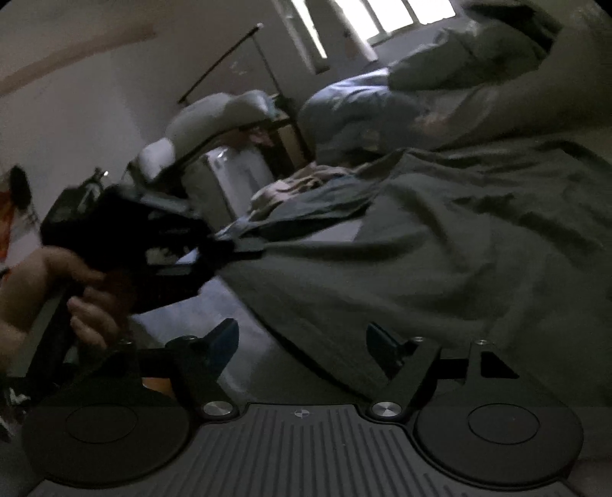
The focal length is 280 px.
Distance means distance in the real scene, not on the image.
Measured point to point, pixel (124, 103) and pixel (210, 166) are 132.5 cm apart.
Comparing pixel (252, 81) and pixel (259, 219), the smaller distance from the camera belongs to pixel (259, 219).
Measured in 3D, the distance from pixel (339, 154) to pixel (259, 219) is 42.8 cm.
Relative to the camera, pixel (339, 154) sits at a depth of 98.8 cm.
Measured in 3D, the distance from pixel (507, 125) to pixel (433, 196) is 44.5 cm.
